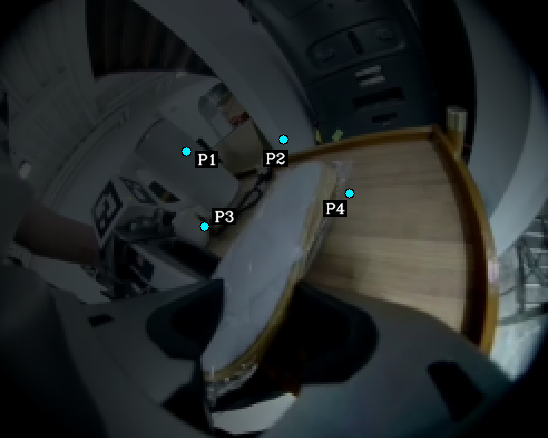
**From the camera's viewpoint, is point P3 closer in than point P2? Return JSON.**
{"estimate": true}

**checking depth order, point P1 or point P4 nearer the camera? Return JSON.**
{"estimate": "point P4"}

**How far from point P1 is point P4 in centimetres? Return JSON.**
{"estimate_cm": 32.4}

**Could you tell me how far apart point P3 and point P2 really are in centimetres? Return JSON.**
{"estimate_cm": 54.5}

